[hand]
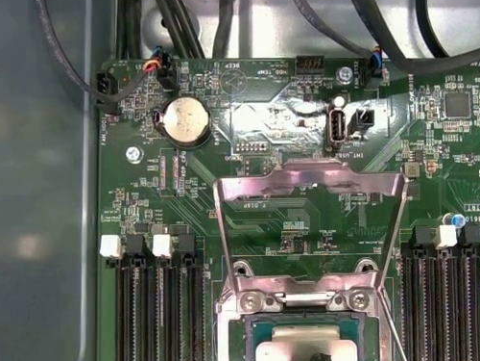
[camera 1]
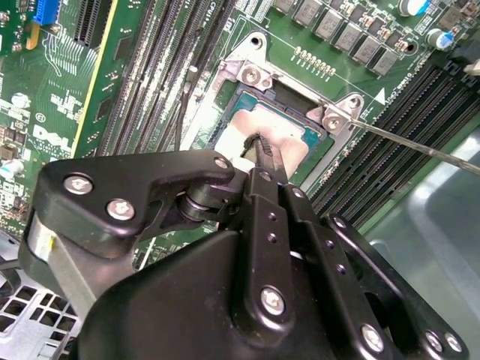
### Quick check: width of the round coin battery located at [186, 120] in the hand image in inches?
About 1.0 in, judging by the image.

